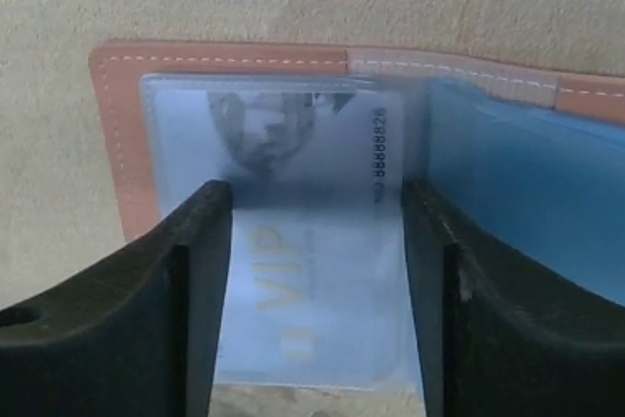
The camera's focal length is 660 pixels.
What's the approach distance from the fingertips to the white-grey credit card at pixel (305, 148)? Approx. 6 mm.
